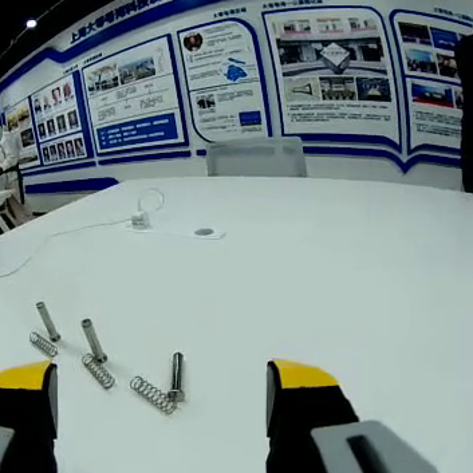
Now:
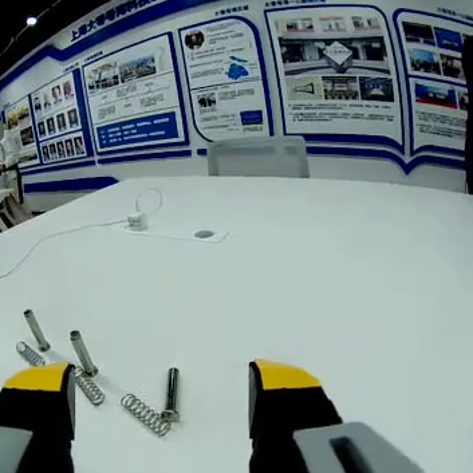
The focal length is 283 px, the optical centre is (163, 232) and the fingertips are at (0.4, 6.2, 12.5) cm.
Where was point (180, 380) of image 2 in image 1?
[184, 363]
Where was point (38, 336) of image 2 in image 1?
[49, 327]
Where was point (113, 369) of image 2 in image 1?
[121, 355]
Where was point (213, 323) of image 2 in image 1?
[215, 314]
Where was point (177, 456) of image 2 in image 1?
[183, 434]
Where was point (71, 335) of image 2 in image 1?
[83, 323]
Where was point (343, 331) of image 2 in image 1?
[340, 323]
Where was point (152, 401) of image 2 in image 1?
[158, 382]
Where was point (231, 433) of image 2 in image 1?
[233, 411]
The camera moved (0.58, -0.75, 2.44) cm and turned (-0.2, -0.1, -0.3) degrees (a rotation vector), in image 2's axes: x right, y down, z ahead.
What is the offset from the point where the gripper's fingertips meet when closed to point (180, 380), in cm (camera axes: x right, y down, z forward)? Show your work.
In image 1: (184, 363)
Lens distortion: too large to triangulate
Estimated depth ≈ 25.2 cm
Right of the camera ≈ 1.7 cm
Down from the camera ≈ 14.6 cm
Offset = (right, down, depth) - fingertips = (1.7, 14.6, 25.2) - (0.4, 6.2, 12.5) = (1.3, 8.4, 12.7) cm
Would the fingertips close on that exact spot? no
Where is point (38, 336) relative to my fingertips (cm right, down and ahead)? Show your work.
In image 1: (49, 327)
Lens distortion: too large to triangulate
Estimated depth ≈ 30.8 cm
Right of the camera ≈ -15.4 cm
Down from the camera ≈ 12.9 cm
Offset = (right, down, depth) - fingertips = (-15.4, 12.9, 30.8) - (0.4, 6.2, 12.5) = (-15.8, 6.7, 18.3) cm
Would the fingertips close on that exact spot? no
